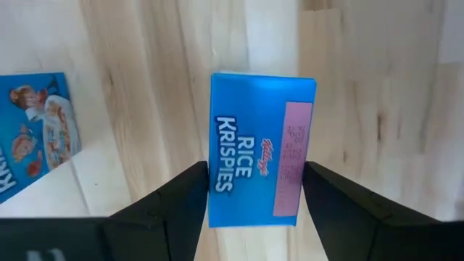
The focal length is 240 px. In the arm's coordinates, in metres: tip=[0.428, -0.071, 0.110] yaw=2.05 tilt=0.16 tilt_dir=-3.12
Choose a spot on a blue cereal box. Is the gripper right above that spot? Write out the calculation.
Blue cereal box: pixel (261, 148)
Where the gripper would land: (257, 172)
Gap right in the image ≈ 0.001 m
Gap up in the image ≈ 0.012 m
Image right, in the arm's axes = (cos(yaw), sin(yaw)) = (cos(2.05), sin(2.05)) = (-0.461, 0.887)
Image up, in the arm's axes = (-sin(yaw), cos(yaw)) = (-0.887, -0.461)
Move = gap right × image right + gap up × image up = 0.001 × (-0.461, 0.887) + 0.012 × (-0.887, -0.461) = (-0.011, -0.005) m
Target = tip + move = (0.428, -0.071) + (-0.011, -0.005) = (0.417, -0.076) m
Distance to move = √((-0.011)² + (-0.005)²) = 0.012 m
Lined up (within 0.02 m)? 0.012 < 0.02, so yes
